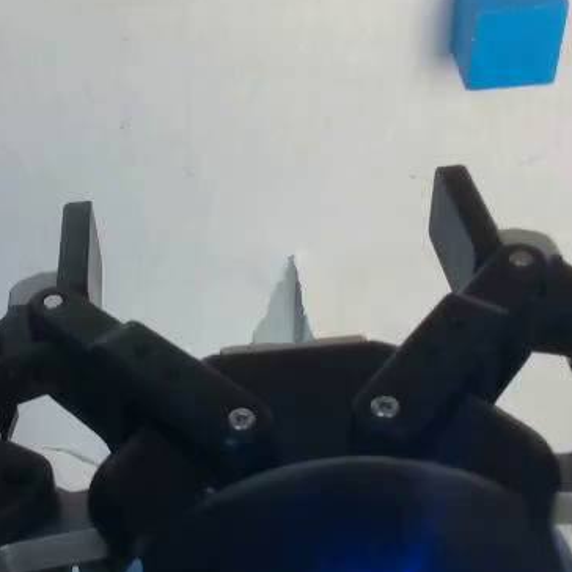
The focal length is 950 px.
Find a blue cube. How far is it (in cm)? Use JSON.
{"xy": [506, 24], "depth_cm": 51.4}
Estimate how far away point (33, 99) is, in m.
0.608
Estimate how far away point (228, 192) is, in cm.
65.9
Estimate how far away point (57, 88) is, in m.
0.602
